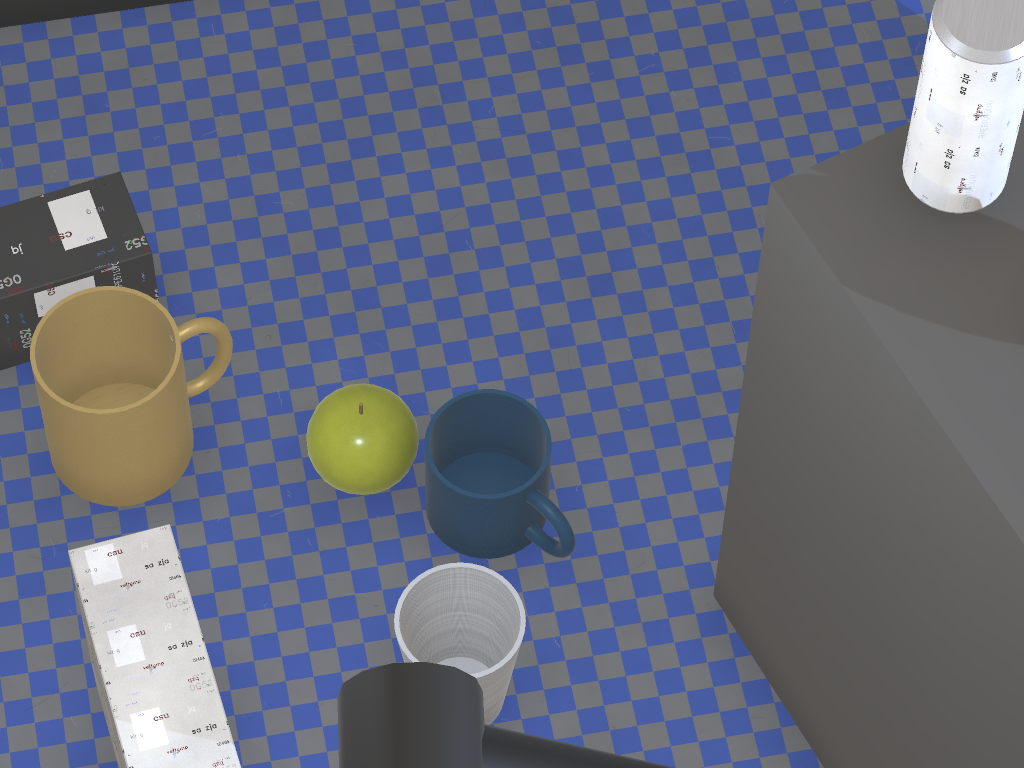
What's the range from the camera to the mug @ (116,370)?
Answer:
7.0 ft
the depth at the spot at pixel (494,494)?
Answer:
6.7 ft
At what distance from the camera does the can @ (967,104) appear?
Answer:
5.3 ft
